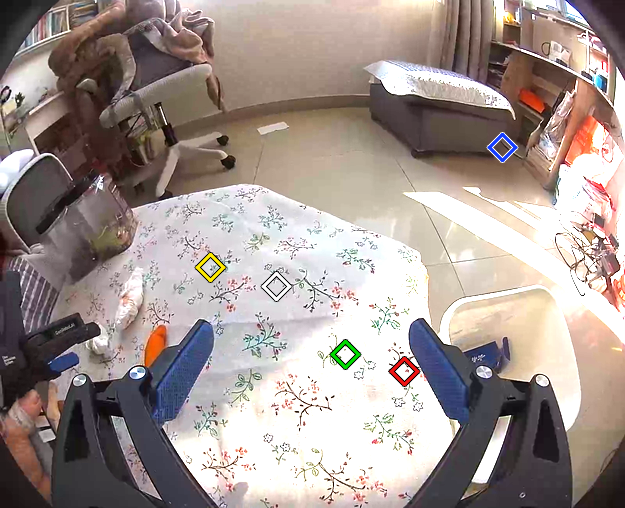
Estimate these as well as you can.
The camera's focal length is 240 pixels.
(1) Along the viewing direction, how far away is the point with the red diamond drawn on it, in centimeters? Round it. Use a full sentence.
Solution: The distance between the camera and the point with the red diamond drawn on it comes out to 19 cm.
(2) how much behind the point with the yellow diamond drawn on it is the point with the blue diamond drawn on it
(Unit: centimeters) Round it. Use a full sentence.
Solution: The front-to-back separation from the point with the yellow diamond drawn on it back to the point with the blue diamond drawn on it is 75 cm.
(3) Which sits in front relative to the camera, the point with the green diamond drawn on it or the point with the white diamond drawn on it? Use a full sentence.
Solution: Looking at the point with the green diamond drawn on it and the point with the white diamond drawn on it, what sits nearer the lens is the point with the green diamond drawn on it.
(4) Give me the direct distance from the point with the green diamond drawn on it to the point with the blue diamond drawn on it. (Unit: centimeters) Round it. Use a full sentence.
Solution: Taking depth into account, the point with the green diamond drawn on it and the point with the blue diamond drawn on it are 163 cm apart.
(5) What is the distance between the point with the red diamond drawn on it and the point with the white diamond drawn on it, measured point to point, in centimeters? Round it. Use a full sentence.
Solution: distance from the point with the red diamond drawn on it to the point with the white diamond drawn on it is roughly 17 cm
